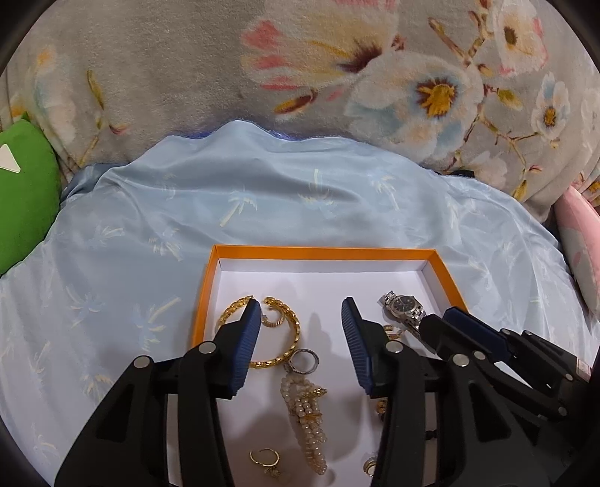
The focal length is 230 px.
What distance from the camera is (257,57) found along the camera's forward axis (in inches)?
7.77

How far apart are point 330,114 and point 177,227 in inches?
9.26

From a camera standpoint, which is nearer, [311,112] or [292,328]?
[292,328]

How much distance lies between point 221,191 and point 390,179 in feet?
0.647

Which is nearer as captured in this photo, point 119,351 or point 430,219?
point 119,351

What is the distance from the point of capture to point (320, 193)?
0.233 metres

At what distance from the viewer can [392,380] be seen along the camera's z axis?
0.063 metres

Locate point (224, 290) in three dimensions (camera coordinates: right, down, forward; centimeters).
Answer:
(-6.1, 3.9, 17.8)

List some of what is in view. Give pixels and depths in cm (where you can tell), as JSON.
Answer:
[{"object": "green cushion", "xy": [23, 187]}, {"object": "grey floral blanket", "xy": [225, 56], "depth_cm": 19.1}, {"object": "pearl bracelet", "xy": [306, 416]}, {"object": "small gold ring", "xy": [264, 459]}, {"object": "silver watch", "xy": [403, 304], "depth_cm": 17.3}, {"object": "light blue satin cloth", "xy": [263, 202], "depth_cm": 23.8}]

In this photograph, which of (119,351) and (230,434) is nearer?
(230,434)

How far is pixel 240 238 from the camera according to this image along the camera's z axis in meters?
0.223

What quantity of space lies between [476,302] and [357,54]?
0.309m

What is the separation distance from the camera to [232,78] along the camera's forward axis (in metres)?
0.218

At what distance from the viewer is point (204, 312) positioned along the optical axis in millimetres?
141

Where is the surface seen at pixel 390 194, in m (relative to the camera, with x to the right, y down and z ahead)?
(0.105, -0.056, 0.250)

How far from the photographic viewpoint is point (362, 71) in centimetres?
21.7

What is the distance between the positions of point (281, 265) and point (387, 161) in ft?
0.618

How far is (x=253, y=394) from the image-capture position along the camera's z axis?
0.125m
